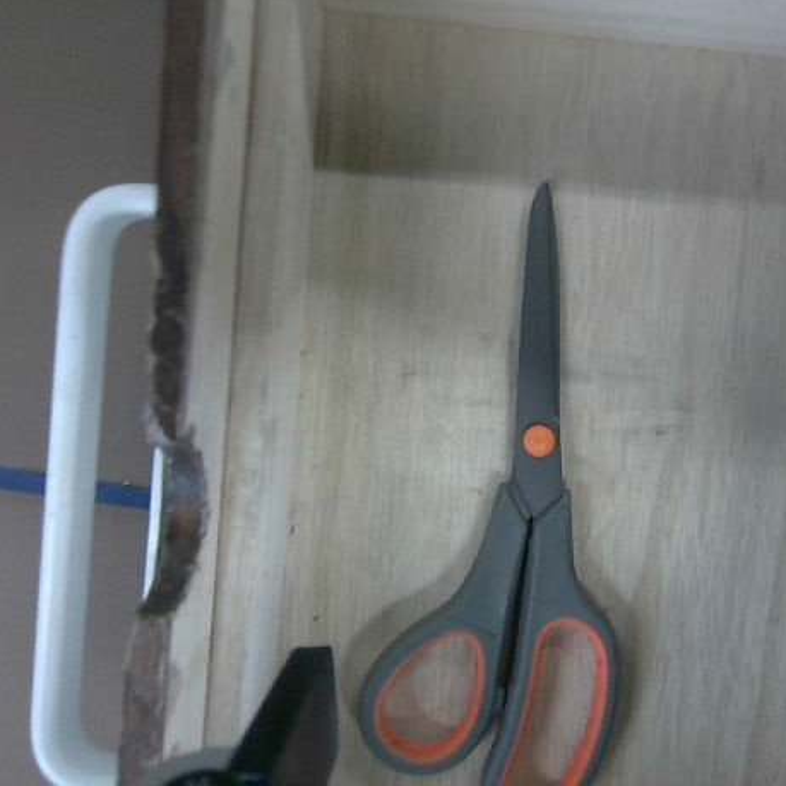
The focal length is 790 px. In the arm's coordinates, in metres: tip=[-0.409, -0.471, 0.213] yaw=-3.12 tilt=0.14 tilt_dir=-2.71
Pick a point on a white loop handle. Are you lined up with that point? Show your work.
White loop handle: pixel (65, 752)
Where the gripper would land: (515, 550)
Offset right in the picture ~ -0.126 m
Offset up in the picture ~ -0.045 m
Picture right, in the arm's axes = (cos(yaw), sin(yaw)) = (cos(-3.12), sin(-3.12)) = (-1.000, -0.022)
Picture up, in the arm's axes = (-sin(yaw), cos(yaw)) = (0.022, -1.000)
Move = offset right * picture right + offset up * picture up = -0.126 * (-1.000, -0.022) + (-0.045) * (0.022, -1.000) = (0.125, 0.048) m
Target = tip + move = (-0.409, -0.471) + (0.125, 0.048) = (-0.284, -0.423) m
Distance to move = sqrt(0.125**2 + 0.048**2) = 0.134 m
Lined up (within 0.02 m)? 0.134 >= 0.02, so no
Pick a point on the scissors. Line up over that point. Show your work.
Scissors: pixel (526, 641)
Where the gripper would land: (515, 550)
Offset right in the picture ~ 0.002 m
Offset up in the picture ~ -0.027 m
Picture right, in the arm's axes = (cos(yaw), sin(yaw)) = (cos(-3.12), sin(-3.12)) = (-1.000, -0.022)
Picture up, in the arm's axes = (-sin(yaw), cos(yaw)) = (0.022, -1.000)
Move = offset right * picture right + offset up * picture up = 0.002 * (-1.000, -0.022) + (-0.027) * (0.022, -1.000) = (-0.003, 0.027) m
Target = tip + move = (-0.409, -0.471) + (-0.003, 0.027) = (-0.412, -0.444) m
Distance to move = sqrt((-0.003)**2 + 0.027**2) = 0.027 m
Lined up before moving (within 0.02 m)? 0.027 >= 0.02, so no
